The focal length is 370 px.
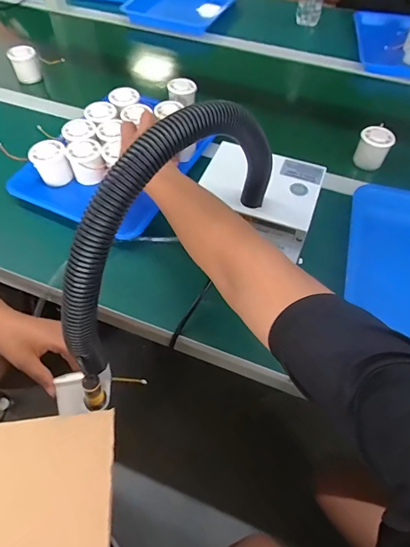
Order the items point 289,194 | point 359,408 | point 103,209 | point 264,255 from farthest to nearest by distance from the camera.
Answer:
point 289,194, point 264,255, point 103,209, point 359,408

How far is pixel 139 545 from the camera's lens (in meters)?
0.935

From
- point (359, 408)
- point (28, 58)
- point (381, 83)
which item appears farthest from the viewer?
point (381, 83)

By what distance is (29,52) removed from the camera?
786 millimetres

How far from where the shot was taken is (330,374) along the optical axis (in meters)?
0.265

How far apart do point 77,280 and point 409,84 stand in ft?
3.242

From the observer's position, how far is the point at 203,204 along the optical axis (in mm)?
408

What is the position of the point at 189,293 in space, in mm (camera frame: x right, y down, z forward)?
(-23, 28, 552)

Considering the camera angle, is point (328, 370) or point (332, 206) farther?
point (332, 206)

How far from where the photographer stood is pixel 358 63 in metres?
0.912

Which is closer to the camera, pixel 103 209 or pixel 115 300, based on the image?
pixel 103 209

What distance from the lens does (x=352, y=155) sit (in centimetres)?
69.6

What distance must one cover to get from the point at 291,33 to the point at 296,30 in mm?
15

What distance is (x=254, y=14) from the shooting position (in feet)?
3.566

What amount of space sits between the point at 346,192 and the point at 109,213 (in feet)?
1.573

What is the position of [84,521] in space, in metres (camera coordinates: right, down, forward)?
(-0.089, 0.183, 0.282)

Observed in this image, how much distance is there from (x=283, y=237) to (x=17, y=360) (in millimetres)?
360

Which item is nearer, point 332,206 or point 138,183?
point 138,183

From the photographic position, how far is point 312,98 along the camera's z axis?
1152 mm

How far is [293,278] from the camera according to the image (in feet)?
1.100

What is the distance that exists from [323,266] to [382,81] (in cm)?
67.3

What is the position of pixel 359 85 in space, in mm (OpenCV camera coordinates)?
(399, -489, 943)

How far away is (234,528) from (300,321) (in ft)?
3.013
